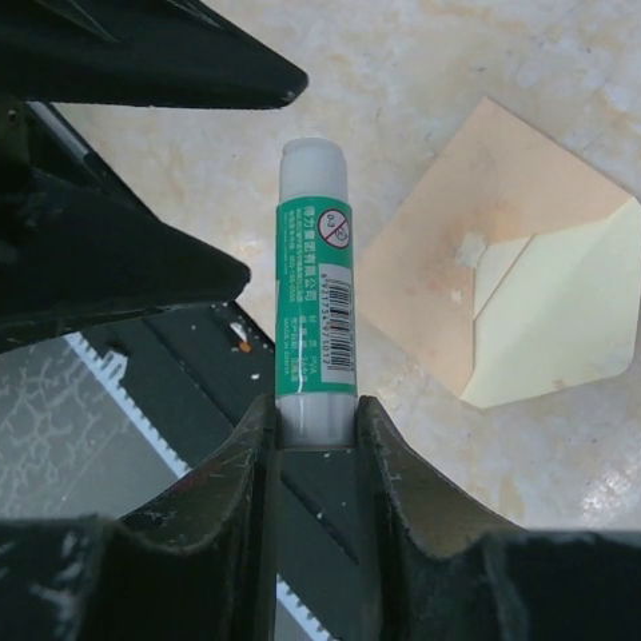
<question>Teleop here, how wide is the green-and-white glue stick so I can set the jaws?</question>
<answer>approx. 1.8 centimetres</answer>
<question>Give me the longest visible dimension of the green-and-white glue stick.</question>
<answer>approx. 7.5 centimetres</answer>
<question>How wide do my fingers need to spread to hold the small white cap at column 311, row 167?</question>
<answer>approx. 1.6 centimetres</answer>
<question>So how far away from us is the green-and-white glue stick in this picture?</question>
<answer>approx. 12.9 centimetres</answer>
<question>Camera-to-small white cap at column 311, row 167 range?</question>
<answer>approx. 14.1 centimetres</answer>
